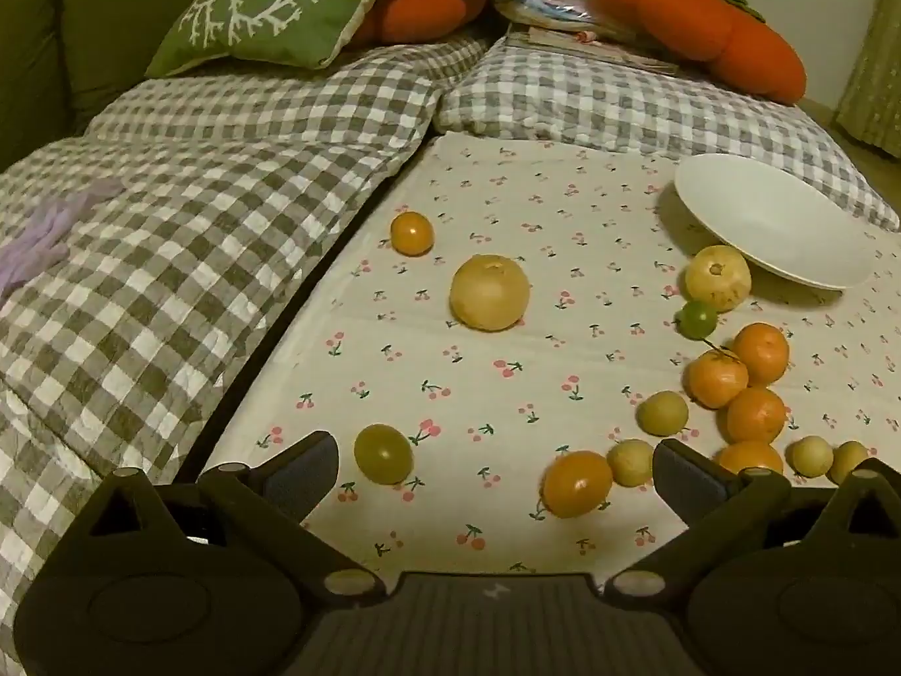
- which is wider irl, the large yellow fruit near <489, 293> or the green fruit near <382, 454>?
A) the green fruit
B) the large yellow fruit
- B
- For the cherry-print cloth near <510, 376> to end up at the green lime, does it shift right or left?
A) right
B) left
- A
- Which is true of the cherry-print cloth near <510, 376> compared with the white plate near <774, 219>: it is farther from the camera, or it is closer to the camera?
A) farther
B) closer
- B
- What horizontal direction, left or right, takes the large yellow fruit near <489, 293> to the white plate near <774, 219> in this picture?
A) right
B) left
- A
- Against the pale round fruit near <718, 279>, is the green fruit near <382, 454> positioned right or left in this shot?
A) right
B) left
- B
